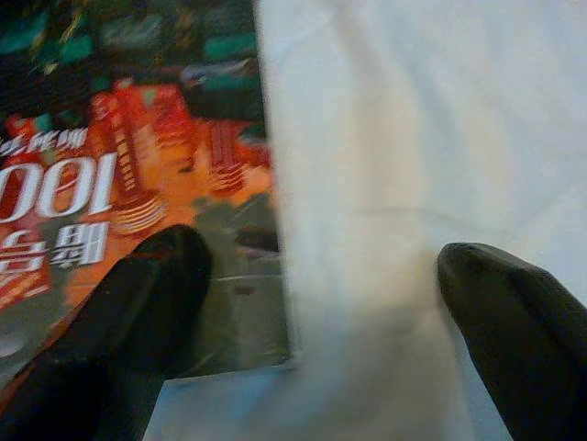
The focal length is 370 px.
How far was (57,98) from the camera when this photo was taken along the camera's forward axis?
136mm

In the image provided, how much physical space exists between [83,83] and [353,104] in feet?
0.334

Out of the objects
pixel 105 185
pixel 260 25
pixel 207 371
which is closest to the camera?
pixel 207 371

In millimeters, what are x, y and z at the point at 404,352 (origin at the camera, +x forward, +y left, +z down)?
(98, -29, 36)

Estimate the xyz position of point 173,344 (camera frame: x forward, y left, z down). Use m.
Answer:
(0.080, 0.026, 0.027)

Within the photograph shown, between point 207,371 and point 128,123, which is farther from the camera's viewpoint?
point 128,123

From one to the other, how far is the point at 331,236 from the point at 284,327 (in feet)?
0.097

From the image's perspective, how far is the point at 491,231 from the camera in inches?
4.35

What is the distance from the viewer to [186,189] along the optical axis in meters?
0.117

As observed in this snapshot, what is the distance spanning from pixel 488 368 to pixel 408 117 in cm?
8.7

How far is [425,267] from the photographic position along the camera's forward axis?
0.351 ft

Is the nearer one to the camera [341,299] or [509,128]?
[341,299]

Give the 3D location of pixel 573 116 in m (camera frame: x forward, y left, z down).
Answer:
(0.128, -0.098, -0.035)

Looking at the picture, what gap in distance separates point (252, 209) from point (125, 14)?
0.108m

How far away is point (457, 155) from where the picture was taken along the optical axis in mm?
123

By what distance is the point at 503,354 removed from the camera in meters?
0.073

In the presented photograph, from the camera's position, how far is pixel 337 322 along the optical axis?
101mm

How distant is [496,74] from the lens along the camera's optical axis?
14.0 centimetres

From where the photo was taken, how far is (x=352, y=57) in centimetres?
14.9

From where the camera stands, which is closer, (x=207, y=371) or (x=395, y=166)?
(x=207, y=371)

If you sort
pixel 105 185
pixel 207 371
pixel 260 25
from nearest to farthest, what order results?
1. pixel 207 371
2. pixel 105 185
3. pixel 260 25

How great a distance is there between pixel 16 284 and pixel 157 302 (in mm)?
62
